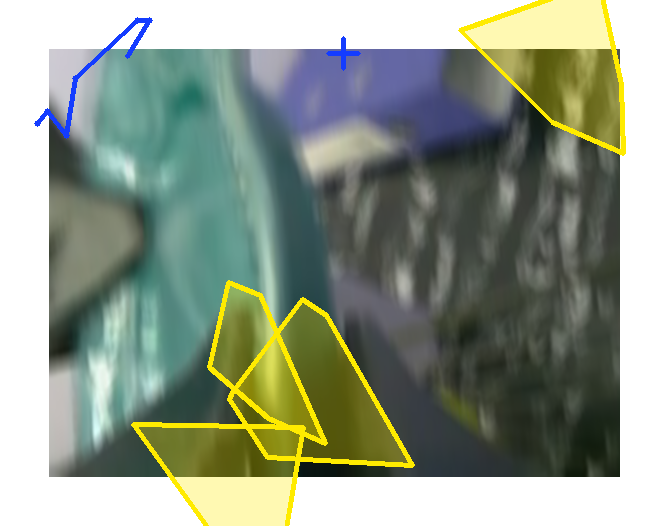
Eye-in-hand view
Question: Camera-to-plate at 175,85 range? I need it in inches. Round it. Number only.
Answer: 8

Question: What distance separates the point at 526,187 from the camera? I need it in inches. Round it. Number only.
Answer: 24

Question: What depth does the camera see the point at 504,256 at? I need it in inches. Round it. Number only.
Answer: 24

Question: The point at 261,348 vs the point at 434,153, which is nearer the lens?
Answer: point at 261,348

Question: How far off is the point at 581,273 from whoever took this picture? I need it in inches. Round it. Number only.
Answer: 21

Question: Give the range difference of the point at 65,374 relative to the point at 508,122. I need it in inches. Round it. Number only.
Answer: 8

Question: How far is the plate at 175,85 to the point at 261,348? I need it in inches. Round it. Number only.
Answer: 4

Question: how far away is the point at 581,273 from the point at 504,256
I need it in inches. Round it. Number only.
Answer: 3

